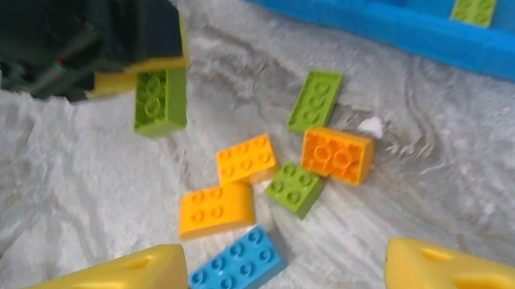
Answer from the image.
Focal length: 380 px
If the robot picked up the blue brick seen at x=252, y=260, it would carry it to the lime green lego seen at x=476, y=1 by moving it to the right in the frame.
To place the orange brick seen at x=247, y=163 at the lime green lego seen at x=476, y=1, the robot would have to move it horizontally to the right in the image.
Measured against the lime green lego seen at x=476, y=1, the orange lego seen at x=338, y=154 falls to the left in the image.
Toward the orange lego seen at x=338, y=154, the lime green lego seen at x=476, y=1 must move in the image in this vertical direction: down.
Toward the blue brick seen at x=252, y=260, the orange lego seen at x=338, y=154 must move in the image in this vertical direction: down.
